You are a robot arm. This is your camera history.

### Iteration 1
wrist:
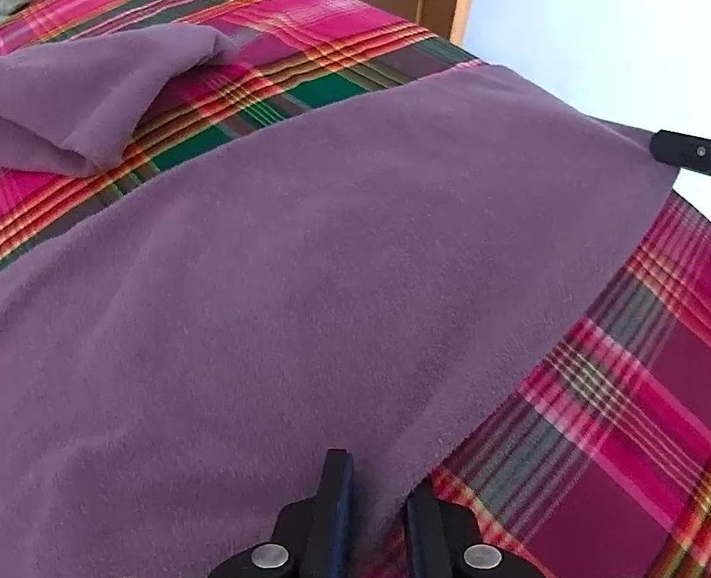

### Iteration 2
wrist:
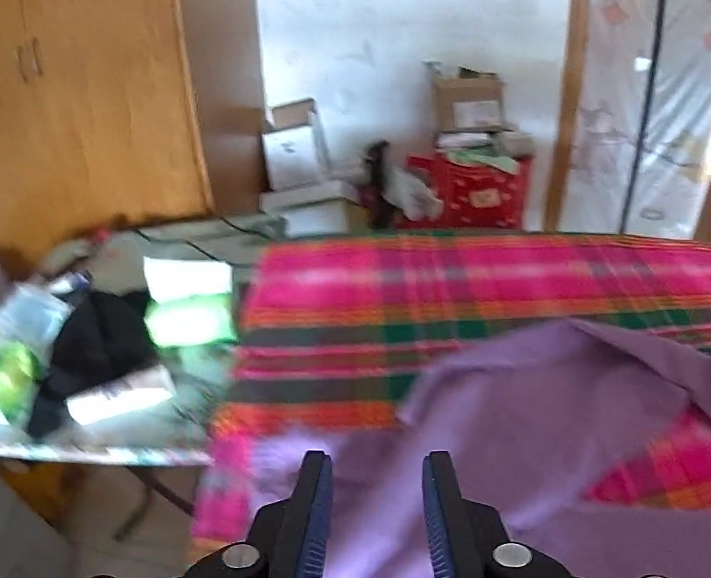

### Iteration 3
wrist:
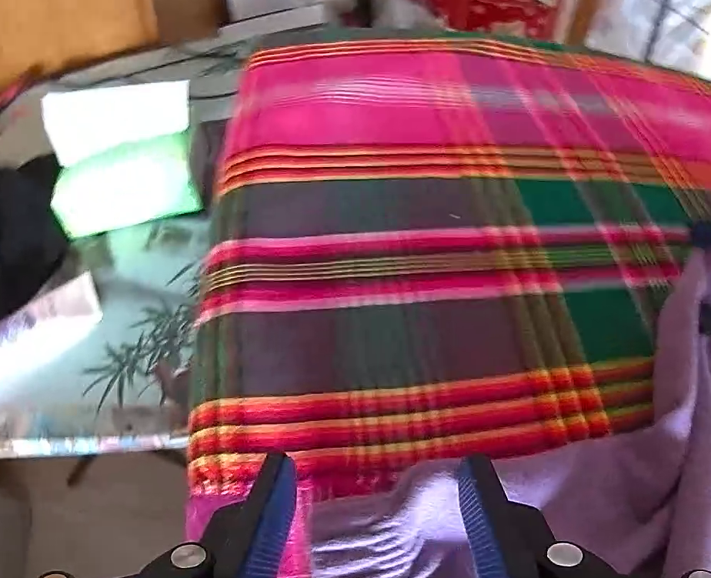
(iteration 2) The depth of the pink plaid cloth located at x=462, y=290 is 55 centimetres.
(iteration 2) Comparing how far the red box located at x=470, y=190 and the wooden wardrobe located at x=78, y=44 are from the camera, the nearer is the wooden wardrobe.
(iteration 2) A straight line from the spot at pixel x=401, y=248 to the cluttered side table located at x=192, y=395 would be 34 centimetres long.
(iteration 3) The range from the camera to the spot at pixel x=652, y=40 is 134 centimetres.
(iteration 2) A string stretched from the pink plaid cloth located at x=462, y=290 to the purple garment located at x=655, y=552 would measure 36 centimetres.
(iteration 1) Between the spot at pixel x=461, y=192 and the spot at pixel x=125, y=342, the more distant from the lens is the spot at pixel x=461, y=192.
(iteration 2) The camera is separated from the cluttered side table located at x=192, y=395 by 61 centimetres.
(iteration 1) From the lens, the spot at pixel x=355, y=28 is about 29 centimetres away.
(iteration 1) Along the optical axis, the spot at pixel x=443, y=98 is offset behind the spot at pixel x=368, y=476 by 11 centimetres.
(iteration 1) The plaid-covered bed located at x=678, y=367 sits 14 centimetres from the camera.
